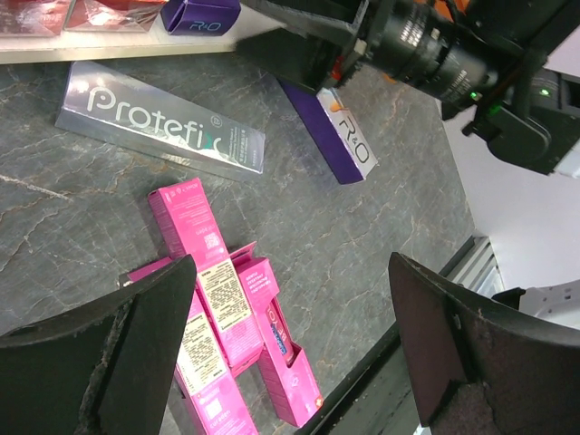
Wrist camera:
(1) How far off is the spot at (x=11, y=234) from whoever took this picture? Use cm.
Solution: 23.8 cm
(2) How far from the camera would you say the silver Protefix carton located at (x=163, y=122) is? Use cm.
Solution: 28.3 cm
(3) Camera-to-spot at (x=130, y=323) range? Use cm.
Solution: 9.2 cm
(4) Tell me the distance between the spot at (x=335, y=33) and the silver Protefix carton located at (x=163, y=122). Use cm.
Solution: 14.9 cm
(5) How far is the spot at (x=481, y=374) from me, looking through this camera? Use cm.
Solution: 7.4 cm
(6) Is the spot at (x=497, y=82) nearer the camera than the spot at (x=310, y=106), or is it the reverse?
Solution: The spot at (x=497, y=82)
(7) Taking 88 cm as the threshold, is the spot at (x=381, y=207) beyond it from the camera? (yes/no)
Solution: No
